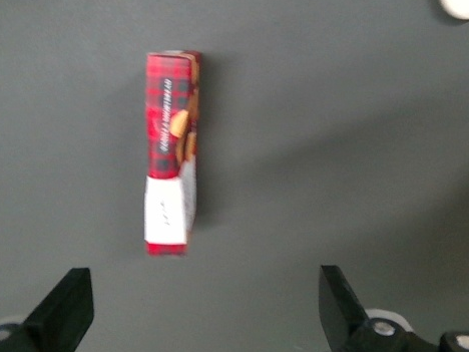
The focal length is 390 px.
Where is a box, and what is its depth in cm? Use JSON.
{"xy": [171, 69], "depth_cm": 35.7}
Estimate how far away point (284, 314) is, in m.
0.549
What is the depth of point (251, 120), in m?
0.476
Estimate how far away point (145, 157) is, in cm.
48.6
